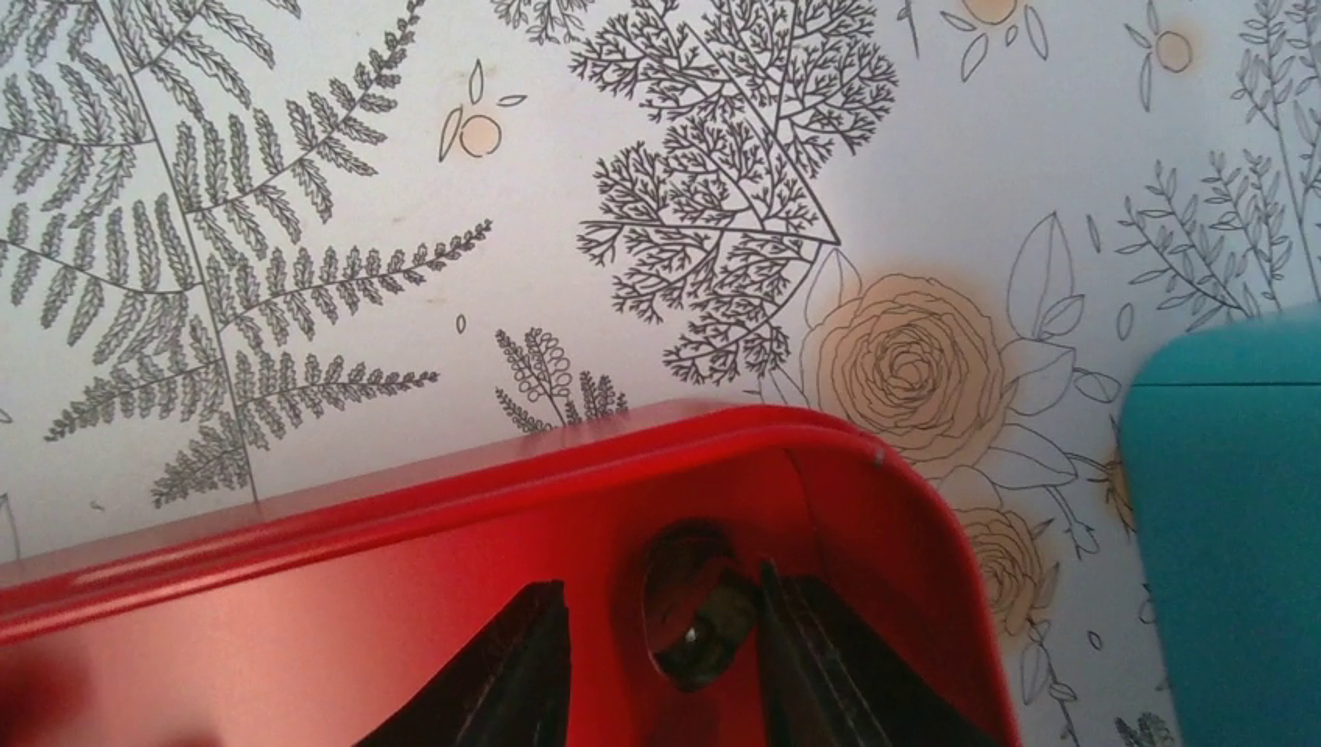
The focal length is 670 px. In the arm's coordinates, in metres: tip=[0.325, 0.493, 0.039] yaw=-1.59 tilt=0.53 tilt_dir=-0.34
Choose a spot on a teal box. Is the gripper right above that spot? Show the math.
Teal box: pixel (1222, 408)
Spot straight below the gripper: (676, 616)
Offset right in the picture ≈ 0.095 m
Offset up in the picture ≈ 0.029 m
Picture right, in the arm's axes = (cos(yaw), sin(yaw)) = (cos(-1.59), sin(-1.59)) = (-0.019, -1.000)
Picture up, in the arm's axes = (-sin(yaw), cos(yaw)) = (1.000, -0.019)
Move = offset right · picture right + offset up · picture up = 0.095 · (-0.019, -1.000) + 0.029 · (1.000, -0.019) = (0.027, -0.096) m
Goal = tip + move = (0.325, 0.493) + (0.027, -0.096) = (0.352, 0.397) m
Length of the move = √(0.027² + (-0.096)²) = 0.100 m
Lined up (within 0.02 m)? 0.100 ≥ 0.02, so no
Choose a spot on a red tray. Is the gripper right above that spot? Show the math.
Red tray: pixel (245, 626)
Spot straight below the gripper: (676, 616)
Offset right in the picture ≈ -0.068 m
Offset up in the picture ≈ -0.005 m
Picture right, in the arm's axes = (cos(yaw), sin(yaw)) = (cos(-1.59), sin(-1.59)) = (-0.019, -1.000)
Picture up, in the arm's axes = (-sin(yaw), cos(yaw)) = (1.000, -0.019)
Move = offset right · picture right + offset up · picture up = -0.068 · (-0.019, -1.000) + (-0.005) · (1.000, -0.019) = (-0.004, 0.068) m
Goal = tip + move = (0.325, 0.493) + (-0.004, 0.068) = (0.321, 0.561) m
Length of the move = √((-0.004)² + 0.068²) = 0.068 m
Lined up (within 0.02 m)? 0.068 ≥ 0.02, so no
